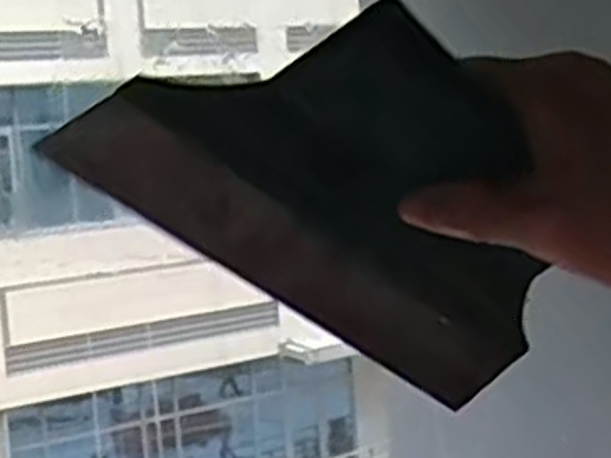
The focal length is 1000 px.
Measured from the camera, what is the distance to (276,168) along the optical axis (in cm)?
35.5

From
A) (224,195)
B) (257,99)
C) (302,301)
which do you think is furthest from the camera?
(302,301)

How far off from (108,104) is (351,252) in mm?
112

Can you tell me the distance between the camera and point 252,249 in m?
0.38

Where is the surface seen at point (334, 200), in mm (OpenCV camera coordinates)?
(11, -10, 365)

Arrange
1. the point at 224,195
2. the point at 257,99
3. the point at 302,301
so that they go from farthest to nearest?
the point at 302,301, the point at 224,195, the point at 257,99

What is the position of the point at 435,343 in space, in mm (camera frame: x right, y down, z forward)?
(54, 48, 423)

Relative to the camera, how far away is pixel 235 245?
38.2 cm

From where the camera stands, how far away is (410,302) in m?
0.41

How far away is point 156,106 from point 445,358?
17.4 centimetres

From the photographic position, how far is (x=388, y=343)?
423mm

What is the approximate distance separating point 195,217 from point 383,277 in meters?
0.08

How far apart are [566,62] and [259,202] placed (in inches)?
4.61

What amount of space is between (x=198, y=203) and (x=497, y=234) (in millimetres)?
107

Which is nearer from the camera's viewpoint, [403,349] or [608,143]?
[608,143]

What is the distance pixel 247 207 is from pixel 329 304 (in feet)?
0.20

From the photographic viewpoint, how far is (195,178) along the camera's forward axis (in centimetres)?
35.9

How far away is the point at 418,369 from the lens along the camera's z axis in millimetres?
435

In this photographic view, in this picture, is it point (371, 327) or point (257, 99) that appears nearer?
point (257, 99)

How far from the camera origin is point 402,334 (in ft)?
1.38

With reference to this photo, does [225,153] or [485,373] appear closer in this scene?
[225,153]

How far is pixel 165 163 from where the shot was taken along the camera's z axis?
0.35 m

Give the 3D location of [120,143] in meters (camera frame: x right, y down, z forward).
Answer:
(-0.065, -0.030, 0.345)
